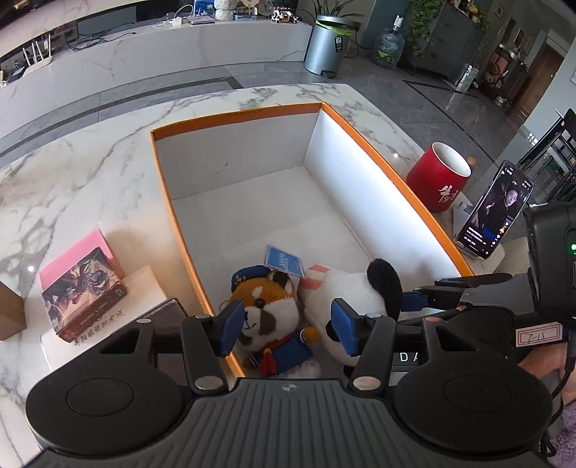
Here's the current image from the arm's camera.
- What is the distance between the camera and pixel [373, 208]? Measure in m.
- 0.281 m or so.
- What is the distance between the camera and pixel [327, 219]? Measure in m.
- 0.317 m or so.
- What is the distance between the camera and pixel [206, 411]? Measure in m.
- 0.049 m or so.
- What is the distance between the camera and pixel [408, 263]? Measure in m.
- 0.266 m or so.
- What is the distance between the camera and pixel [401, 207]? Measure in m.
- 0.249 m or so.
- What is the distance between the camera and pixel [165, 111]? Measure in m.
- 0.392 m or so.
